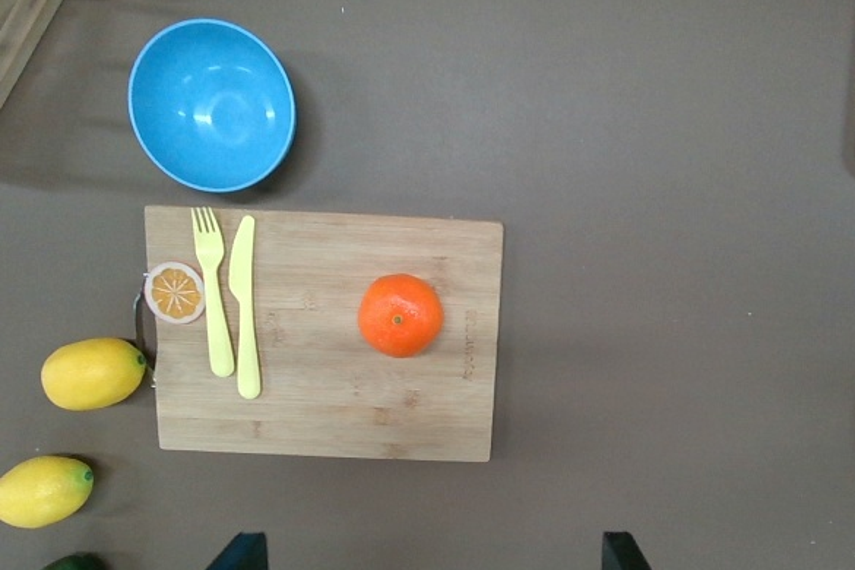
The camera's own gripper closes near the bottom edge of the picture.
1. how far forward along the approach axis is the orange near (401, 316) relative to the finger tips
approximately 0.323m
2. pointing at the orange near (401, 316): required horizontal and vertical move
left: 0.051m and up: 0.046m
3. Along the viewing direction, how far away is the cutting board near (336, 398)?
approximately 0.555m
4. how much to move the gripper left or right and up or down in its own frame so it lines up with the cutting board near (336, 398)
left: 0.123m and down: 0.038m
